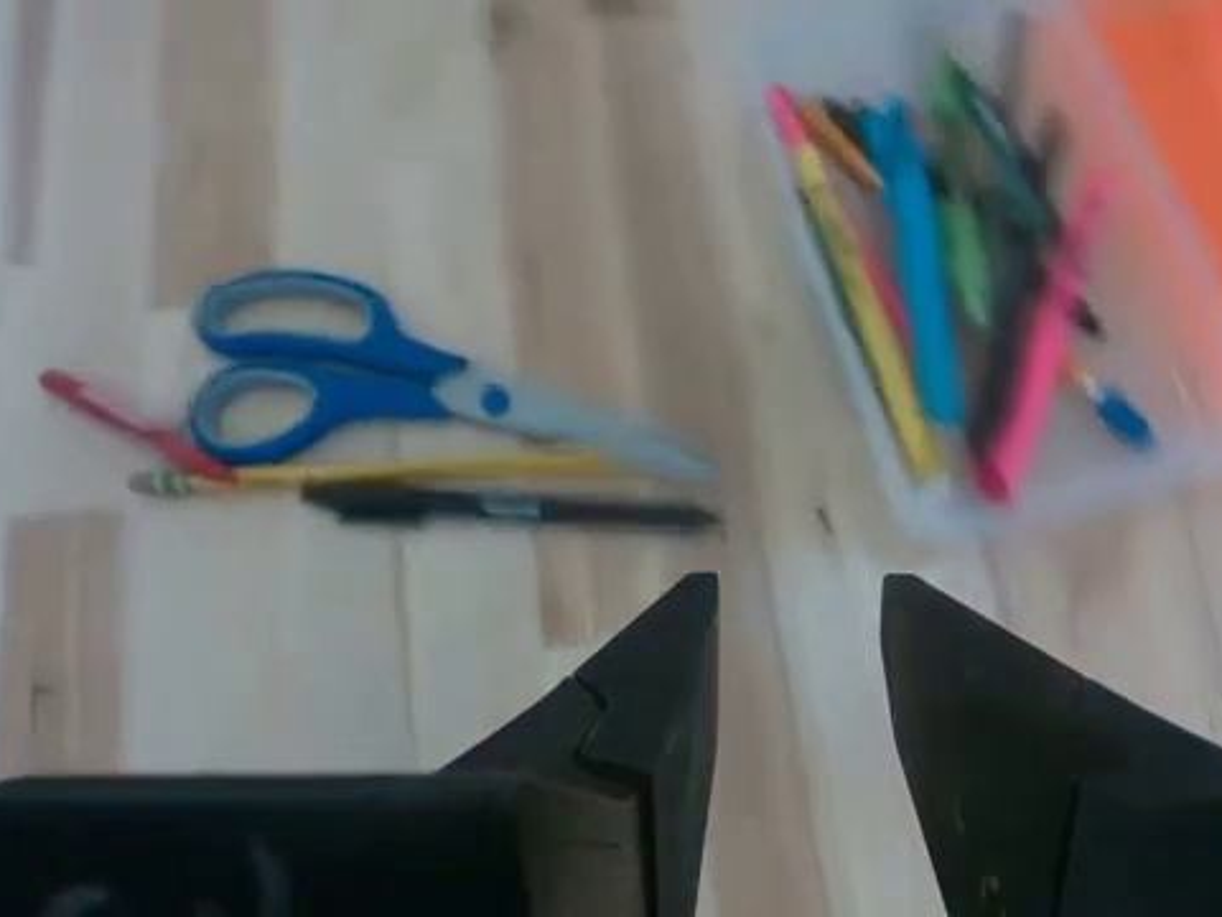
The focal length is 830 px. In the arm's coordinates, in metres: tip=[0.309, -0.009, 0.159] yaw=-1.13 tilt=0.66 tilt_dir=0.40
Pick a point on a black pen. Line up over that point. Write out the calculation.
Black pen: at (372, 505)
Where the gripper would land: (736, 678)
Error right in the image ≈ -0.125 m
Error up in the image ≈ 0.057 m
Image right, in the arm's axes = (cos(yaw), sin(yaw)) = (cos(-1.13), sin(-1.13)) = (0.427, -0.904)
Image up, in the arm's axes = (-sin(yaw), cos(yaw)) = (0.904, 0.427)
Move = error right × image right + error up × image up = -0.125 × (0.427, -0.904) + 0.057 × (0.904, 0.427) = (-0.002, 0.137) m
Target = tip + move = (0.309, -0.009) + (-0.002, 0.137) = (0.307, 0.128) m
Distance to move = √((-0.002)² + 0.137²) = 0.137 m
Lined up to begin with (within 0.02 m)? 0.137 ≥ 0.02, so no
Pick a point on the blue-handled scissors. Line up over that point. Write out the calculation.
Blue-handled scissors: at (383, 378)
Where the gripper would land: (736, 678)
Error right in the image ≈ -0.126 m
Error up in the image ≈ 0.103 m
Image right, in the arm's axes = (cos(yaw), sin(yaw)) = (cos(-1.13), sin(-1.13)) = (0.427, -0.904)
Image up, in the arm's axes = (-sin(yaw), cos(yaw)) = (0.904, 0.427)
Move = error right × image right + error up × image up = -0.126 × (0.427, -0.904) + 0.103 × (0.904, 0.427) = (0.039, 0.158) m
Target = tip + move = (0.309, -0.009) + (0.039, 0.158) = (0.348, 0.149) m
Distance to move = √(0.039² + 0.158²) = 0.163 m
Lined up to begin with (within 0.02 m)? 0.163 ≥ 0.02, so no
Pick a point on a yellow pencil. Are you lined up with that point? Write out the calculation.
Yellow pencil: at (882, 345)
Where the gripper would land: (736, 678)
Error right in the image ≈ 0.051 m
Error up in the image ≈ 0.115 m
Image right, in the arm's axes = (cos(yaw), sin(yaw)) = (cos(-1.13), sin(-1.13)) = (0.427, -0.904)
Image up, in the arm's axes = (-sin(yaw), cos(yaw)) = (0.904, 0.427)
Move = error right × image right + error up × image up = 0.051 × (0.427, -0.904) + 0.115 × (0.904, 0.427) = (0.126, 0.003) m
Target = tip + move = (0.309, -0.009) + (0.126, 0.003) = (0.435, -0.006) m
Distance to move = √(0.126² + 0.003²) = 0.126 m
Lined up (within 0.02 m)? 0.126 ≥ 0.02, so no
